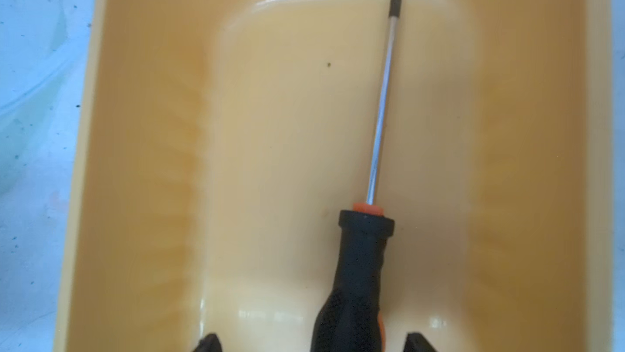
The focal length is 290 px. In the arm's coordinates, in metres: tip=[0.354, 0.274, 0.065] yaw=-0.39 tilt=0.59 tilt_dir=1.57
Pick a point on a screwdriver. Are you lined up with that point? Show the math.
Screwdriver: at (348, 332)
Going straight down, the gripper lands at: (324, 318)
Error right in the picture: about 0.010 m
Error up in the picture: about -0.003 m
Picture right, in the arm's axes = (cos(yaw), sin(yaw)) = (cos(-0.39), sin(-0.39)) = (0.925, -0.380)
Picture up, in the arm's axes = (-sin(yaw), cos(yaw)) = (0.380, 0.925)
Move = error right * picture right + error up * picture up = 0.010 * (0.925, -0.380) + (-0.003) * (0.380, 0.925) = (0.008, -0.007) m
Target = tip + move = (0.354, 0.274) + (0.008, -0.007) = (0.362, 0.267) m
Length of the move = sqrt(0.008^2 + (-0.007)^2) = 0.011 m
Lined up (within 0.02 m)? 0.011 < 0.02, so yes
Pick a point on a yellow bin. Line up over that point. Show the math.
Yellow bin: at (235, 72)
Going straight down, the gripper lands at: (324, 318)
Error right in the picture: about -0.055 m
Error up in the picture: about 0.111 m
Picture right, in the arm's axes = (cos(yaw), sin(yaw)) = (cos(-0.39), sin(-0.39)) = (0.925, -0.380)
Picture up, in the arm's axes = (-sin(yaw), cos(yaw)) = (0.380, 0.925)
Move = error right * picture right + error up * picture up = -0.055 * (0.925, -0.380) + 0.111 * (0.380, 0.925) = (-0.009, 0.124) m
Target = tip + move = (0.354, 0.274) + (-0.009, 0.124) = (0.345, 0.398) m
Length of the move = sqrt((-0.009)^2 + 0.124^2) = 0.124 m
Lined up before moving (within 0.02 m)? 0.124 >= 0.02, so no
